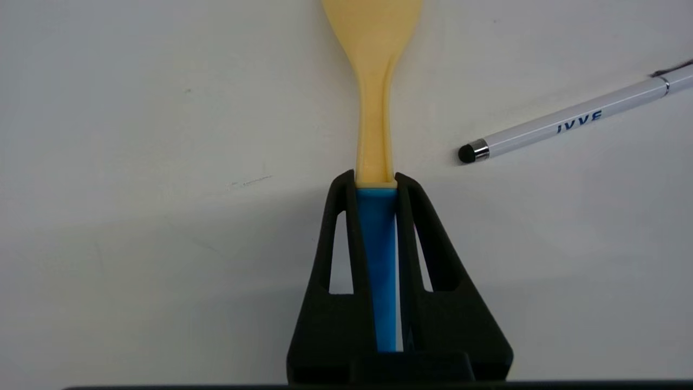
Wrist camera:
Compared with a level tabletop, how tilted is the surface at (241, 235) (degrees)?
Around 0 degrees
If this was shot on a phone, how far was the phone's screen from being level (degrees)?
Around 3 degrees
